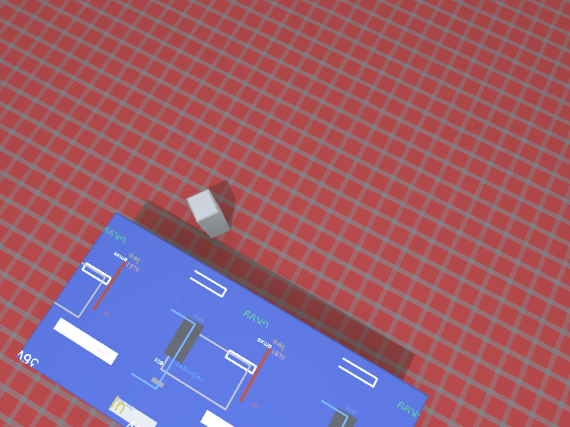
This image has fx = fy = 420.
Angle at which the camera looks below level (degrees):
77
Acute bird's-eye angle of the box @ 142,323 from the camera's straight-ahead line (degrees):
62
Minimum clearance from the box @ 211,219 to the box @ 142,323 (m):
0.017
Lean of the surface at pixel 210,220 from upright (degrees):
1
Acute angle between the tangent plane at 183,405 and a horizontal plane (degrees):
0
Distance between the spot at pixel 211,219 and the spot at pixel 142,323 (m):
0.066
